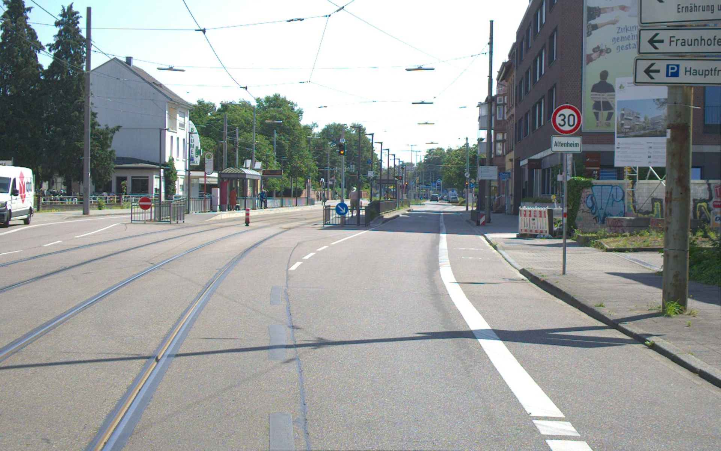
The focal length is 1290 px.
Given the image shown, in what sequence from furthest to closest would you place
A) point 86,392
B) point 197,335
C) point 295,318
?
point 295,318, point 197,335, point 86,392

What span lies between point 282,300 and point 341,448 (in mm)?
10504

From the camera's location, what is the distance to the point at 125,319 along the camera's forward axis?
595 inches

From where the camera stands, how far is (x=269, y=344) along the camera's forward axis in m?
12.9

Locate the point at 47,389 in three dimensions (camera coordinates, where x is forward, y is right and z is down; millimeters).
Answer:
(9825, -2369, 1277)

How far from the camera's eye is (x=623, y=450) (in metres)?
8.08

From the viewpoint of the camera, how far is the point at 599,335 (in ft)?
48.7

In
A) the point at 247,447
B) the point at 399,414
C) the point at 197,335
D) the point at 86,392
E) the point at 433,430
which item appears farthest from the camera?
the point at 197,335

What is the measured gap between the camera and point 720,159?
204 feet

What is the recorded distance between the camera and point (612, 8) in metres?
62.8

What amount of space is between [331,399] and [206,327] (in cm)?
508

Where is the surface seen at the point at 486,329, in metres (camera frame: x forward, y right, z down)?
(15.06, 1.51, 1.26)

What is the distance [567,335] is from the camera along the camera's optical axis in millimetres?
14785

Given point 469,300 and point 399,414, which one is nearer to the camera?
point 399,414

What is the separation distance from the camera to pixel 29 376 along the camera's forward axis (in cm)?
1049

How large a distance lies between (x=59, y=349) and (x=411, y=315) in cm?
548

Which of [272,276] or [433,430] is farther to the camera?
[272,276]

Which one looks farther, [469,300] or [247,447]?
[469,300]

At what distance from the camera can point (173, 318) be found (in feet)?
50.7

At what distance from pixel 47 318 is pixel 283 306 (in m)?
3.56

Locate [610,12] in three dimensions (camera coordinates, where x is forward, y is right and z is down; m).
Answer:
(62.88, 12.36, -10.13)

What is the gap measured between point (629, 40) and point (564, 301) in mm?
44849

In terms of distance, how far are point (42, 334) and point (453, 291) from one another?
9081mm
